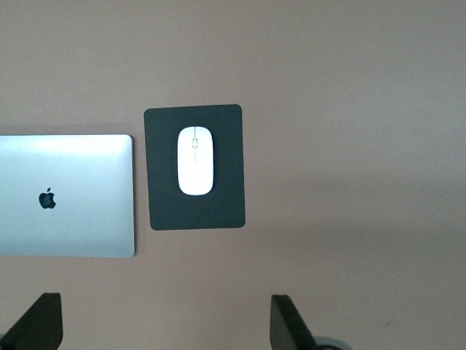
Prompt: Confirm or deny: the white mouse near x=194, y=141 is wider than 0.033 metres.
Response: Yes

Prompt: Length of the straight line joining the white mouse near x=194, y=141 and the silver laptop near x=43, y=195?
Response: 0.279 metres

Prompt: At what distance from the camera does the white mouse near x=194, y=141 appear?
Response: 0.583 metres

